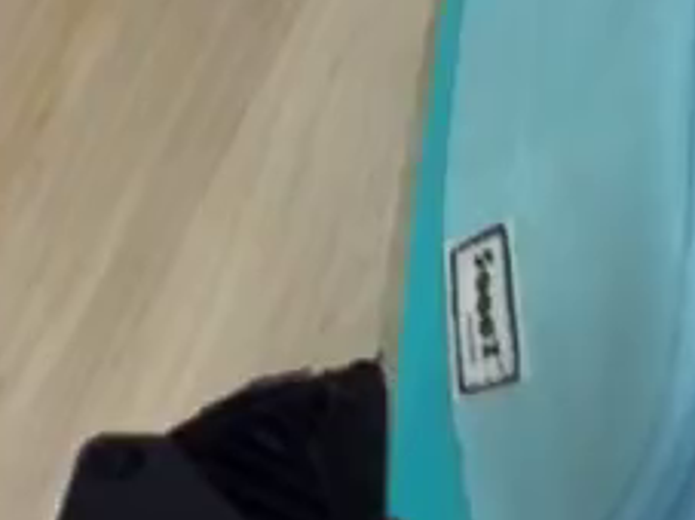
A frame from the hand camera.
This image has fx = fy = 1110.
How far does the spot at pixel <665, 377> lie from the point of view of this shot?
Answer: The camera is 18.6 cm from the spot at pixel <665, 377>.
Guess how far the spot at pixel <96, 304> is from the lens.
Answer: Somewhere near 28.7 cm.
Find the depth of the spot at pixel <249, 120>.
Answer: Maybe 30.3 cm.
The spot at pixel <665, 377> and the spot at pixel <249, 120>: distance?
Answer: approx 15.3 cm
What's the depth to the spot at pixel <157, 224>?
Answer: Close to 29.3 cm.
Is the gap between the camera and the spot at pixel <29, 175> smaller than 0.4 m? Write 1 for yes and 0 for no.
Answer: 1
